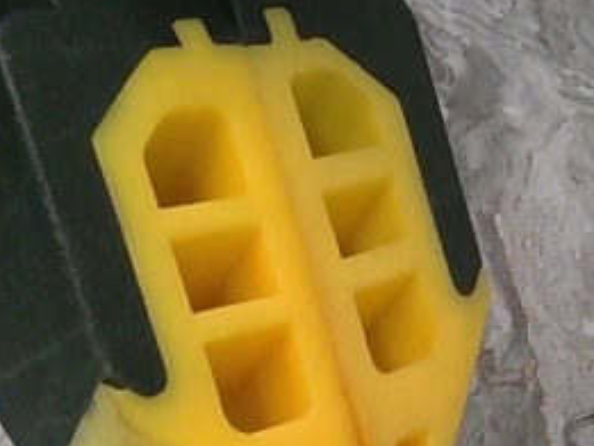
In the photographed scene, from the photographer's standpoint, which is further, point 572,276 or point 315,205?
point 572,276

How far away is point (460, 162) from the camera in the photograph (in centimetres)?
52.4

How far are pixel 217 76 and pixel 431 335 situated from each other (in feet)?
0.126

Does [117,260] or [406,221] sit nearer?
[117,260]

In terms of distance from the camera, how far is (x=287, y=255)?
0.098 metres

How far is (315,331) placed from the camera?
97 millimetres

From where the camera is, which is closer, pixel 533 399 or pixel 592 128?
pixel 533 399

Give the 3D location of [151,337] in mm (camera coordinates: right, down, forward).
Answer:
(-14, 11, 87)

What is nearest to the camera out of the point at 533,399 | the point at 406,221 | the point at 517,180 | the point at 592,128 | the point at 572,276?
the point at 406,221

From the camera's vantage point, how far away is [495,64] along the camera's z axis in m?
0.607

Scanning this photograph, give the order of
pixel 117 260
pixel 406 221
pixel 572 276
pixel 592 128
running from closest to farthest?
pixel 117 260 < pixel 406 221 < pixel 572 276 < pixel 592 128

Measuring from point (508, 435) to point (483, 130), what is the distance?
0.224 metres

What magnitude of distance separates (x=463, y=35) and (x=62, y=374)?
568 millimetres

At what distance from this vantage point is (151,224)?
89 millimetres

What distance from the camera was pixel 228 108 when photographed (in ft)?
0.318

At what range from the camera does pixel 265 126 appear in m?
0.100

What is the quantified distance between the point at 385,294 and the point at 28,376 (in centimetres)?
4.2

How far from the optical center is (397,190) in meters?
0.107

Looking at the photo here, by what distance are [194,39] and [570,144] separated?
0.499 meters

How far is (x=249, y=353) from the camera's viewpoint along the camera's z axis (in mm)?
97

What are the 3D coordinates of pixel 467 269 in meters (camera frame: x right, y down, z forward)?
(0.021, 0.006, 0.110)

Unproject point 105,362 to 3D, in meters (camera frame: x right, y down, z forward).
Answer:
(-0.018, 0.013, 0.084)
